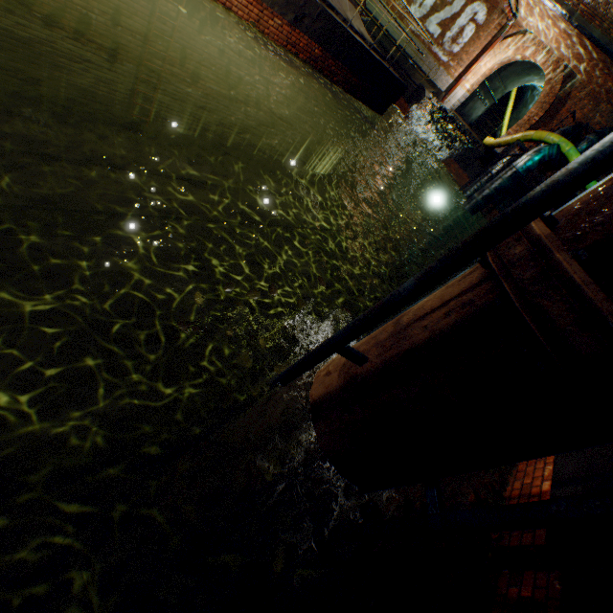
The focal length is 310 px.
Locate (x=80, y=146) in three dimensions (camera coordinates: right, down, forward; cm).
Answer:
(-503, -358, 683)

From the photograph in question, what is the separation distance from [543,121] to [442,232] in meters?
7.67

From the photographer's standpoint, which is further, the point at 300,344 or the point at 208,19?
the point at 208,19

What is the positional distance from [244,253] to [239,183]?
2.58 m

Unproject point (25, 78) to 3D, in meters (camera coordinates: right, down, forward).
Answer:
(-5.53, -4.49, 6.03)

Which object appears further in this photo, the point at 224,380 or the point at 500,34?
the point at 500,34

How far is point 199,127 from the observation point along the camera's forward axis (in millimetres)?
8711

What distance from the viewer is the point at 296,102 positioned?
956cm

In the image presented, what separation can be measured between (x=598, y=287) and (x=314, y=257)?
405 inches

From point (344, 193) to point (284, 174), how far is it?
204 inches

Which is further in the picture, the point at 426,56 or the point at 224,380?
the point at 426,56

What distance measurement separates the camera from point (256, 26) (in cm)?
721

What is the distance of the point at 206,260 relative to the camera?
788 centimetres

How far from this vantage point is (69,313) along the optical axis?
5.48 metres

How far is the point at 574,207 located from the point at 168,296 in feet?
22.8

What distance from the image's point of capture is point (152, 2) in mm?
5984

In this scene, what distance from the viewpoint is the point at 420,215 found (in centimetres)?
1620

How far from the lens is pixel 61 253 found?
592 centimetres

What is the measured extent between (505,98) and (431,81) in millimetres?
14984

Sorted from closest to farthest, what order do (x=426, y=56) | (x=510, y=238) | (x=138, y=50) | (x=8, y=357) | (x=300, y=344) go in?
(x=510, y=238) < (x=300, y=344) < (x=8, y=357) < (x=138, y=50) < (x=426, y=56)

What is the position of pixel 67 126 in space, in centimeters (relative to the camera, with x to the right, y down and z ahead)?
(-521, -392, 669)

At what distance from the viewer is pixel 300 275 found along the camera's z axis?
1030cm

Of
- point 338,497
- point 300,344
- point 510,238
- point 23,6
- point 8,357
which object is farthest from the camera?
point 23,6
